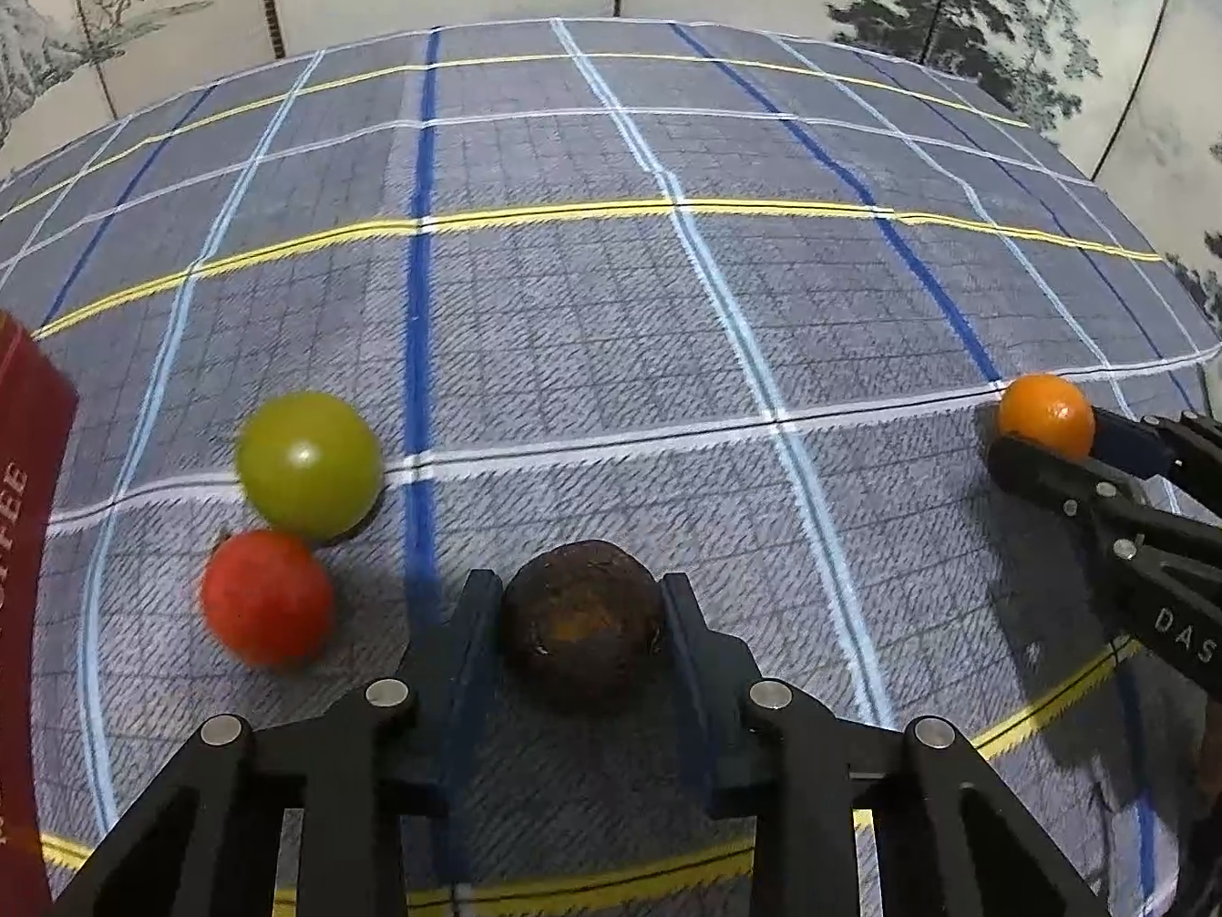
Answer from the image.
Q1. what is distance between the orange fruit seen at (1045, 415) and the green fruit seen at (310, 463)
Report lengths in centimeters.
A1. I'd say 20.8 cm.

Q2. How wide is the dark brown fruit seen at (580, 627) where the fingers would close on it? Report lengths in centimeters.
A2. Approximately 3.1 cm.

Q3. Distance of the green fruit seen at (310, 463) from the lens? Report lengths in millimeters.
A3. The depth is 112 mm.

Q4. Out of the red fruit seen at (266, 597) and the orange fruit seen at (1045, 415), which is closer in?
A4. The red fruit is closer to the camera.

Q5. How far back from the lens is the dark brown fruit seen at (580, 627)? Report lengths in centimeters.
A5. Estimated at 10.1 cm.

